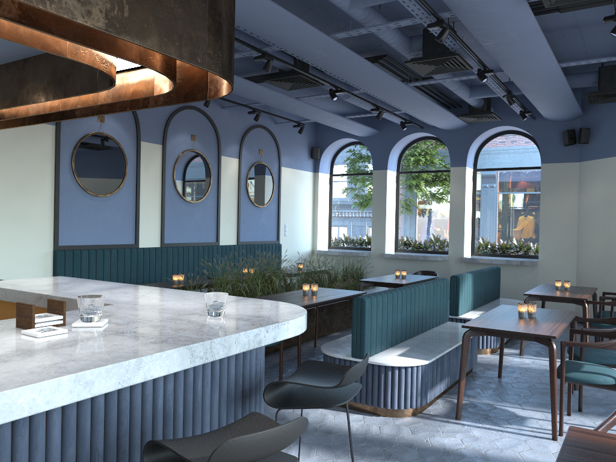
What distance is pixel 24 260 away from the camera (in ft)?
20.5

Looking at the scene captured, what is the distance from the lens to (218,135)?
29.6ft

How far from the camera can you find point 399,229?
36.7 ft

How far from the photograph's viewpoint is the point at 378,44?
6.96 metres

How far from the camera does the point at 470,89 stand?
8.33 m

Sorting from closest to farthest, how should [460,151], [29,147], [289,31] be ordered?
[289,31], [29,147], [460,151]

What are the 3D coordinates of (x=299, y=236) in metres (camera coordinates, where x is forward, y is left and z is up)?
(11.26, 0.17, -0.11)

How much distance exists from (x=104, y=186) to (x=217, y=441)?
612 cm

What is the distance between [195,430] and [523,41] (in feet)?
15.9

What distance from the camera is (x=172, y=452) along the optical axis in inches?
67.5

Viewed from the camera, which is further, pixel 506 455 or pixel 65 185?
pixel 65 185

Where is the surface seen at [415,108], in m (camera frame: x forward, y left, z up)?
(8.31, -1.67, 1.91)

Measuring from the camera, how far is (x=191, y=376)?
7.17 feet

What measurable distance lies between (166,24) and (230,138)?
7.25 metres

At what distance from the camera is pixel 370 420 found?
4195 mm

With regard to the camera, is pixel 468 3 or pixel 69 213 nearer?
pixel 468 3

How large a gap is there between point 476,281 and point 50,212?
5527mm

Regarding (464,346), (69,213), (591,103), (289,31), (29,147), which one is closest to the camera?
(464,346)

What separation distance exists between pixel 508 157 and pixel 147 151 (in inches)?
256

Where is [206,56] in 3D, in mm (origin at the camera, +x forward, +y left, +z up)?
(2339, 447, 766)

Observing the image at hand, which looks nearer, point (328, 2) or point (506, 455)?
point (506, 455)

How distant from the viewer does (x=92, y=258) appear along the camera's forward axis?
695 cm

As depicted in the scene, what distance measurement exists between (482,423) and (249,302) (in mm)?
2413
